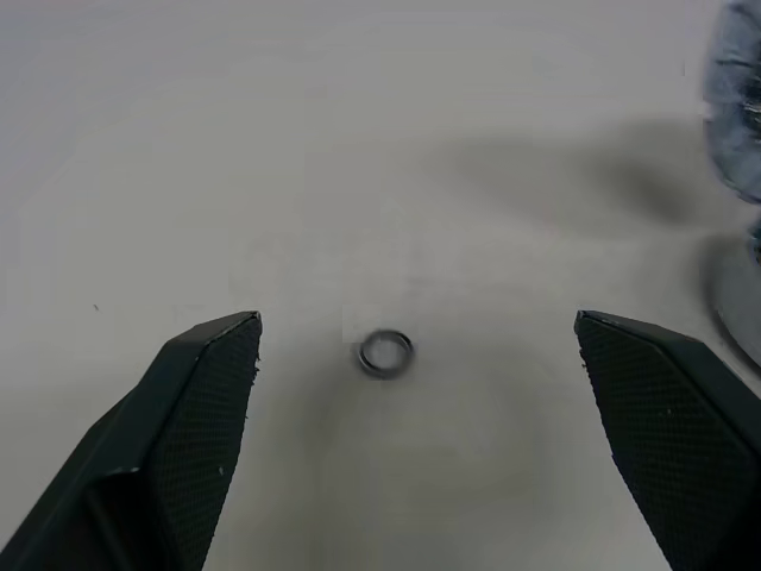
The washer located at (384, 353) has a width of 2.1 cm.
